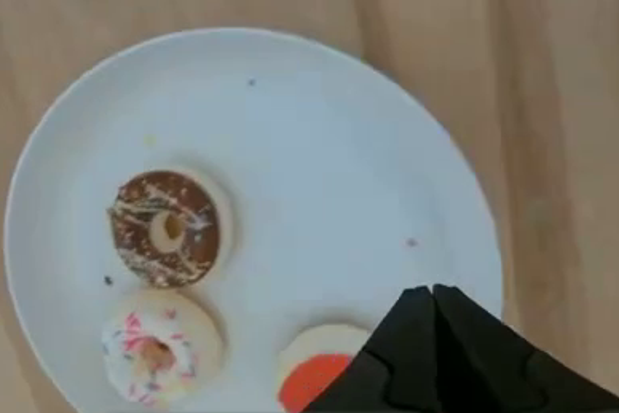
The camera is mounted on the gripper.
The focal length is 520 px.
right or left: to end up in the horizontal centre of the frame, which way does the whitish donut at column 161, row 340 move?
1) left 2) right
2)
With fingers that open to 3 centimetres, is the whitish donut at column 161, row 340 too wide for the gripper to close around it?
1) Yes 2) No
1)
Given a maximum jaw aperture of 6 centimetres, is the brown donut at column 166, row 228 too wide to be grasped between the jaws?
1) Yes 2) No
2)
